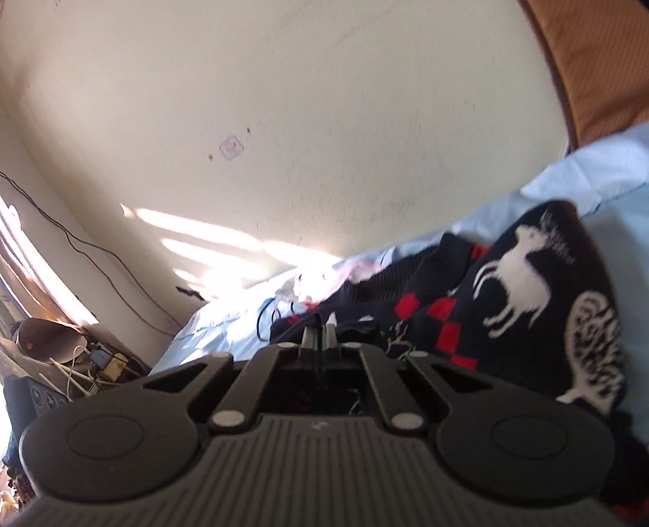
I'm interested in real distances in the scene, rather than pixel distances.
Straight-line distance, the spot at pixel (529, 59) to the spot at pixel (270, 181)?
About 28.1 centimeters.

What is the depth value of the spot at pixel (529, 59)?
14.3 centimeters or so.

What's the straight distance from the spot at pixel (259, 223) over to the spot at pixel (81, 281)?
About 61.8 centimeters, straight-line.

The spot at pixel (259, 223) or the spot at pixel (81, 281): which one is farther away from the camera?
Probably the spot at pixel (81, 281).

